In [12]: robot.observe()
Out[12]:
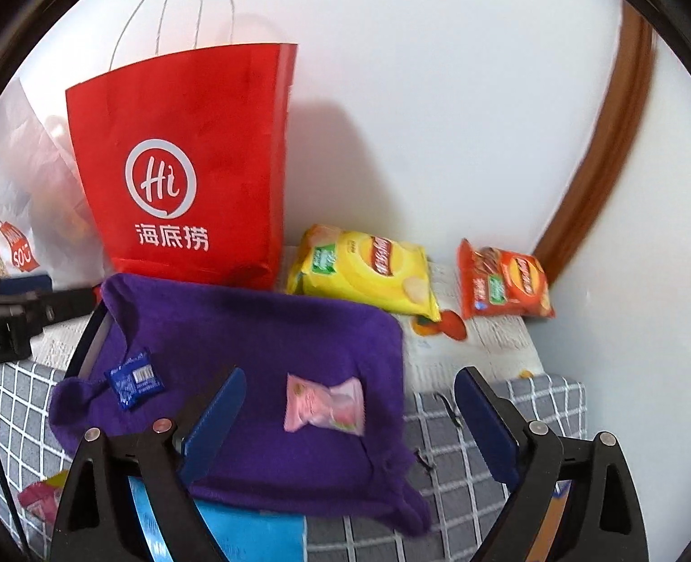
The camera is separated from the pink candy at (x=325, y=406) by 23 cm.
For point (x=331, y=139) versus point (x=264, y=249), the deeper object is point (x=331, y=139).
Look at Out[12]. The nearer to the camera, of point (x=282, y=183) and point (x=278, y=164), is point (x=278, y=164).
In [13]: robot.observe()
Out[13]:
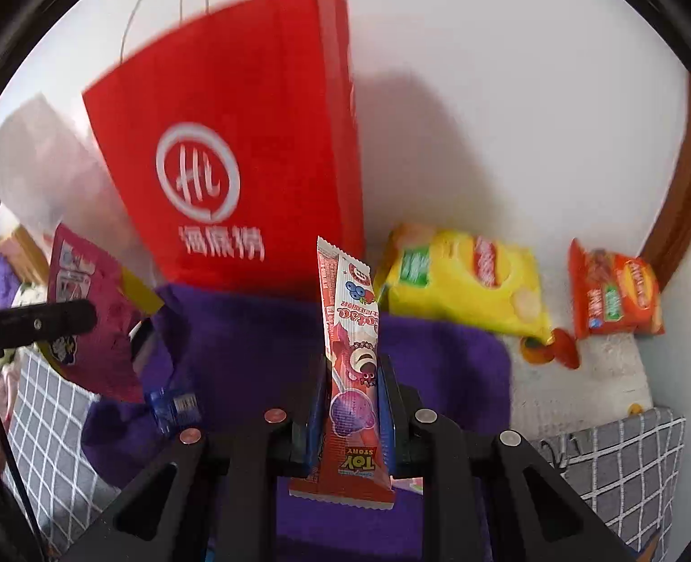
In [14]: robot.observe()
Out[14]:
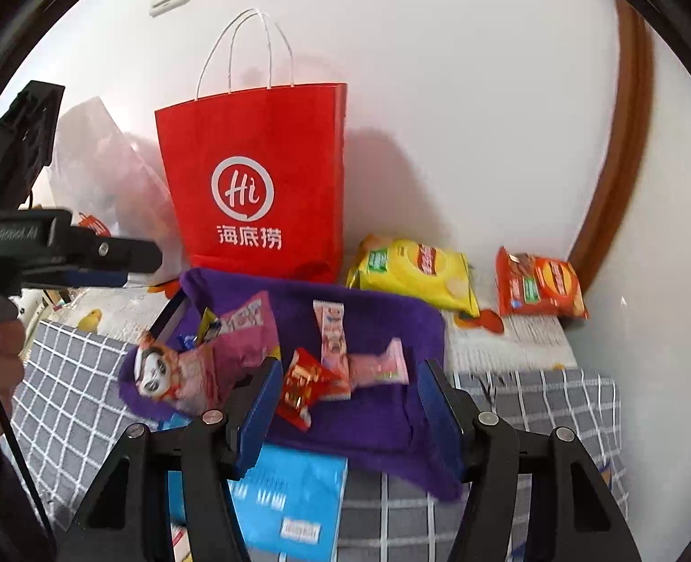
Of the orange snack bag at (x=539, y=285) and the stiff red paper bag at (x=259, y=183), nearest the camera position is the stiff red paper bag.
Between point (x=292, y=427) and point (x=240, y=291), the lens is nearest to point (x=292, y=427).
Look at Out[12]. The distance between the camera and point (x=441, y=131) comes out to 32 cm.
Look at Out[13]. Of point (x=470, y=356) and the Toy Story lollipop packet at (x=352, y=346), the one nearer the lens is the Toy Story lollipop packet at (x=352, y=346).
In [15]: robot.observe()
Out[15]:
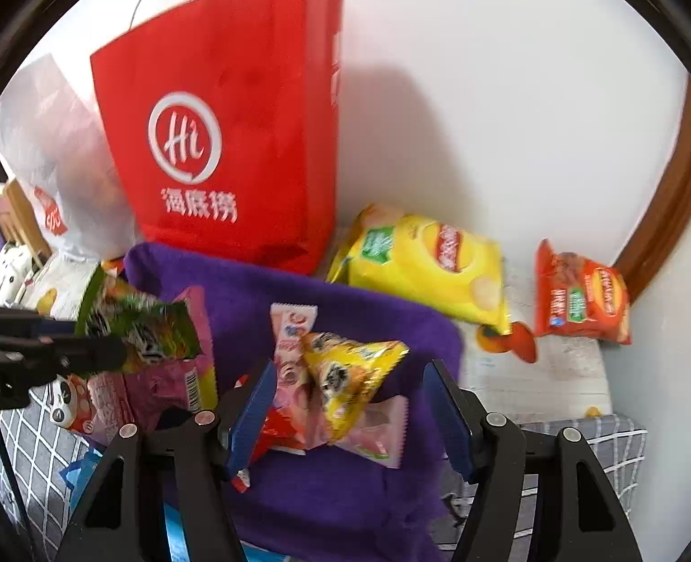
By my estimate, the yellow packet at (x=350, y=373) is 16 cm from the camera.
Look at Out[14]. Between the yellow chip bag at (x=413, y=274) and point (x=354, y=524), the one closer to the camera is point (x=354, y=524).
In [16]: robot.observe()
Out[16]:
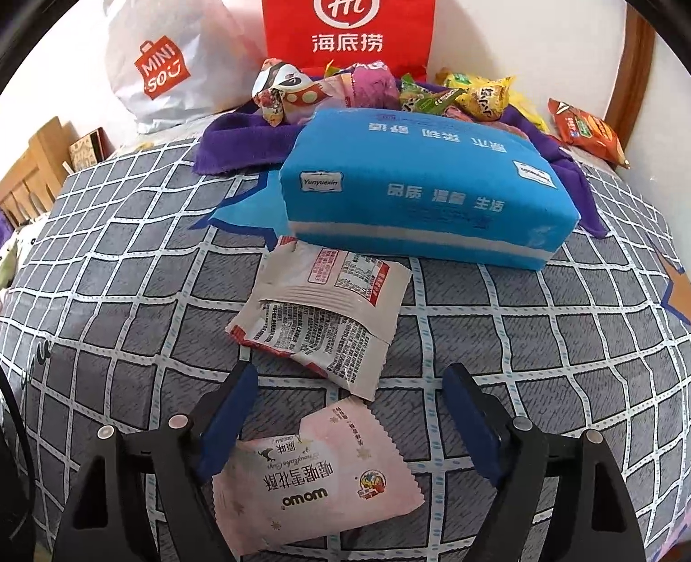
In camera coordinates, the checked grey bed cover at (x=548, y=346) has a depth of 12 cm.
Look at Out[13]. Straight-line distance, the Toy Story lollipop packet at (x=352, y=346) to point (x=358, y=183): 19 cm.
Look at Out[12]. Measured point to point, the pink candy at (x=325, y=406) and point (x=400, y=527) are 13 cm apart.
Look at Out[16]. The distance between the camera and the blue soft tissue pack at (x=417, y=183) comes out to 11 cm.
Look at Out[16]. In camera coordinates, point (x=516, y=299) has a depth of 14 cm.
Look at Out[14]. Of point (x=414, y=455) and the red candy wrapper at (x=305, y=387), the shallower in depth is point (x=414, y=455).
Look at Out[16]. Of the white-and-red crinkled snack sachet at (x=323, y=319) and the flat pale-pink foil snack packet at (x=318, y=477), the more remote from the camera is the white-and-red crinkled snack sachet.
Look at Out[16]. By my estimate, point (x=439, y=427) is 10 cm from the camera.
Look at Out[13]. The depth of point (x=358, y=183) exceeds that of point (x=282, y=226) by 6 cm.
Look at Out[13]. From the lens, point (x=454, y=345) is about 21 cm away.
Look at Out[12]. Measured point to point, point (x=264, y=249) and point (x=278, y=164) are 8 cm apart.
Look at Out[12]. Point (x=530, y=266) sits 39 cm from the camera.
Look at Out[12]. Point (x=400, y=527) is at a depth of 16 cm.
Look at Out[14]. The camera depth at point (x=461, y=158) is 37 cm.
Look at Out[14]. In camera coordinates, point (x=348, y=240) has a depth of 47 cm.
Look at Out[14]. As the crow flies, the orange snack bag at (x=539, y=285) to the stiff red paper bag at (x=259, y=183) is 43 cm.
